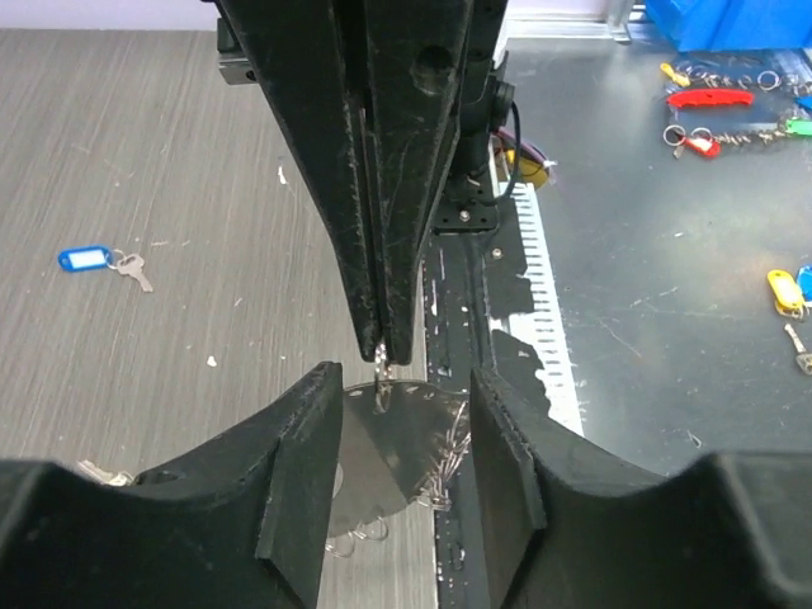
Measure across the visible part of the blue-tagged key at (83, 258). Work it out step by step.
Real size ≈ 4.8 cm
Edge pixels: (59, 262), (110, 255)
Size in pixels = √((110 − 59)² + (262 − 255)²) = 51 px
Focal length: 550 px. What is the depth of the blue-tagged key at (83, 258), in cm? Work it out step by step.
Depth = focal length × real size ÷ size in pixels = 550 × 4.8 ÷ 51 = 51.8 cm
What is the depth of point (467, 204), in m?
0.579
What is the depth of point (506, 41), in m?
0.757
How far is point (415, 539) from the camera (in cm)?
41.2
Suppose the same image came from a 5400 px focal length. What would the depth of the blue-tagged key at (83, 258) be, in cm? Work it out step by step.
Depth = focal length × real size ÷ size in pixels = 5400 × 4.8 ÷ 51 = 508.2 cm
